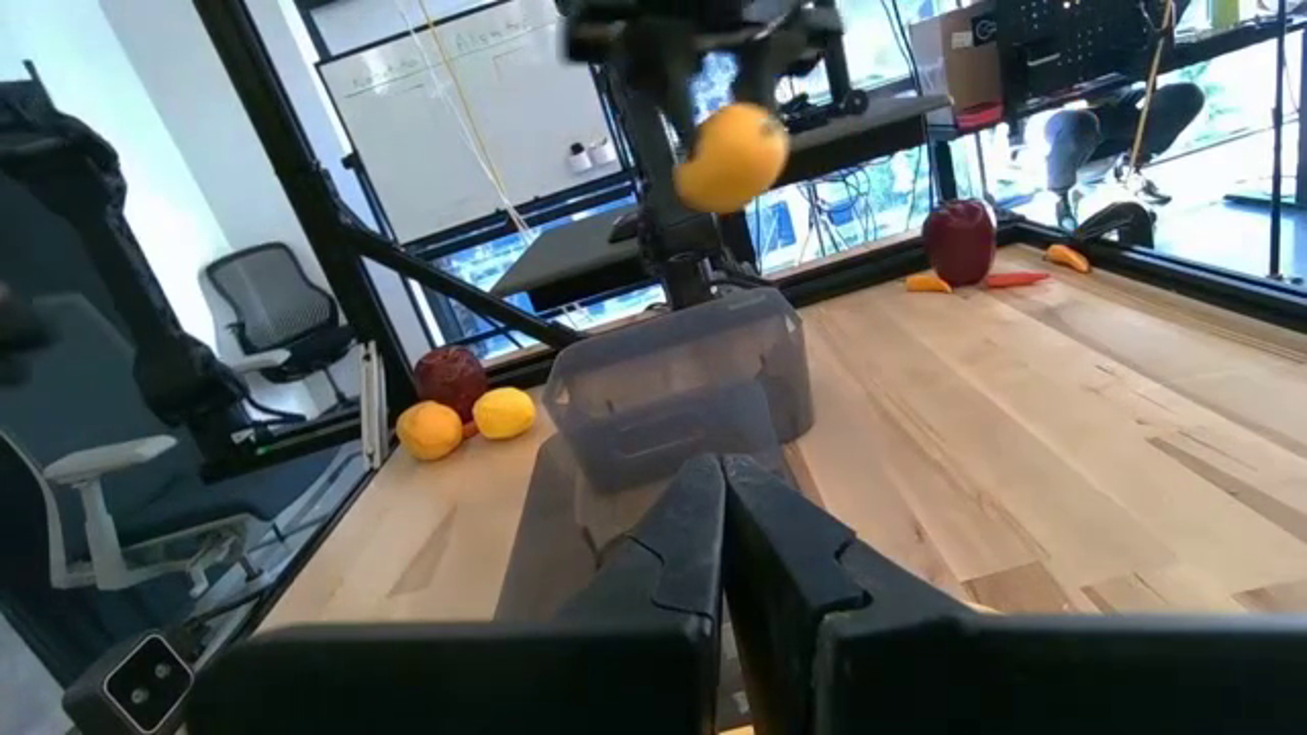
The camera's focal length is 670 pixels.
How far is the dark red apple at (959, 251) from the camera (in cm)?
66.2
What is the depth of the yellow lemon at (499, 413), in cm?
63.6
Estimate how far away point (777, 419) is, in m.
0.482
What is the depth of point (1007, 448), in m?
0.399
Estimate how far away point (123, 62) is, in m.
2.948
